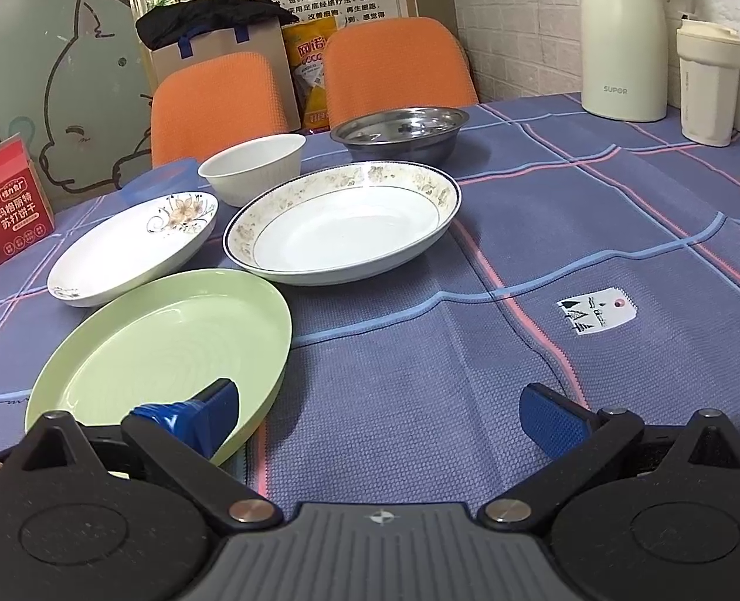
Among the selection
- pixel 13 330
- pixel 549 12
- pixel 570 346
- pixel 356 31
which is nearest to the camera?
pixel 570 346

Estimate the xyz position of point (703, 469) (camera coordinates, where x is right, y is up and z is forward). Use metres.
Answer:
(0.057, -0.031, 0.055)

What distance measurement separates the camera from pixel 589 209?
1.019 feet

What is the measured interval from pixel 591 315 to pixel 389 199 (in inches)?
7.89

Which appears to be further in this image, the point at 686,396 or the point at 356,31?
the point at 356,31

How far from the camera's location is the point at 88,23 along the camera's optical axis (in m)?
1.122

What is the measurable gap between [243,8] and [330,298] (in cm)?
121.6

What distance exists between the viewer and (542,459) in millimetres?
159

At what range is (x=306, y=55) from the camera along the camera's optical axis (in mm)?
1234

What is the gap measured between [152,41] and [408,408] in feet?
4.567

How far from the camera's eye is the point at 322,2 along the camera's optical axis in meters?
1.217

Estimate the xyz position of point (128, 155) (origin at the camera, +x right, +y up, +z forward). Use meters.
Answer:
(-0.953, 0.552, 1.461)

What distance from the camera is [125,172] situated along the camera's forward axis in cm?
149.6

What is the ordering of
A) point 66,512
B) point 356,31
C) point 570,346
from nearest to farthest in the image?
point 66,512, point 570,346, point 356,31

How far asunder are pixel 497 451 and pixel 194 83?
1080 mm

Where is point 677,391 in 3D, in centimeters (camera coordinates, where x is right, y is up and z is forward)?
(14.4, -4.5, 16.6)

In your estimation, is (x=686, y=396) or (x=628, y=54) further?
(x=628, y=54)

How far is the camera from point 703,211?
0.271 metres

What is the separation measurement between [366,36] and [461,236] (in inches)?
34.79

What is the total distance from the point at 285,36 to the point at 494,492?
1441 millimetres

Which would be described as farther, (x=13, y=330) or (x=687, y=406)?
(x=13, y=330)

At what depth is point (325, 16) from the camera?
4.103 feet

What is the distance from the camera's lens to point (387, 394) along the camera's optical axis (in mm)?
206
